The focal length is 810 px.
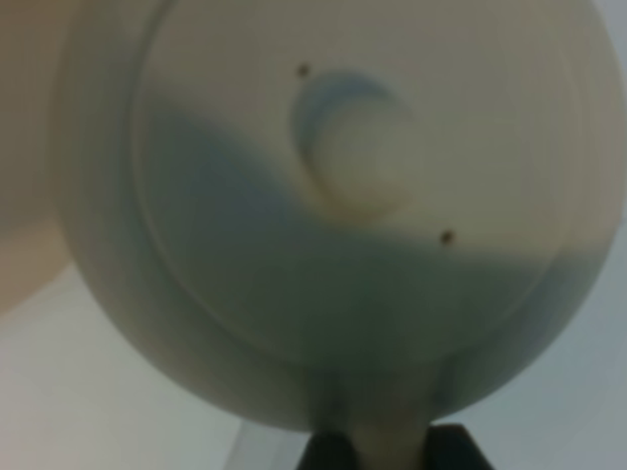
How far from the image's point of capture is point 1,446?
0.281 meters

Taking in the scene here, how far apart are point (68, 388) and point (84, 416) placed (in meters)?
0.022

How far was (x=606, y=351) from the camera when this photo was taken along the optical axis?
0.334 m

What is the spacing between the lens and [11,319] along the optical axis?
0.817ft

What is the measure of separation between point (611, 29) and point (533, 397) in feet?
0.512

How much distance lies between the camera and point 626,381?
337 mm

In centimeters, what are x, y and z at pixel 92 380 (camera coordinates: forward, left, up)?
(30.0, 8.1, -5.3)

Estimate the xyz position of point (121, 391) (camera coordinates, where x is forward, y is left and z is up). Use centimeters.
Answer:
(31.9, 7.4, -6.1)

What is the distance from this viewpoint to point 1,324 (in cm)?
24.7

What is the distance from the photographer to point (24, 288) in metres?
0.246

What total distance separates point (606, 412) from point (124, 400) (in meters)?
0.202

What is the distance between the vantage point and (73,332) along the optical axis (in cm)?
27.6

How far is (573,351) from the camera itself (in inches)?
13.26

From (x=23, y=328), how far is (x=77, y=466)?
9.6cm

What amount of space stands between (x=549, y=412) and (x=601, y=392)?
2.4cm

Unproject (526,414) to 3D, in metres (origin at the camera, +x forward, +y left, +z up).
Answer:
(0.350, -0.094, -0.079)

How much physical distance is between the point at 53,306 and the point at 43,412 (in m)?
0.050

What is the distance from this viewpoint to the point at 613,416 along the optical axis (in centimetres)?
34.3
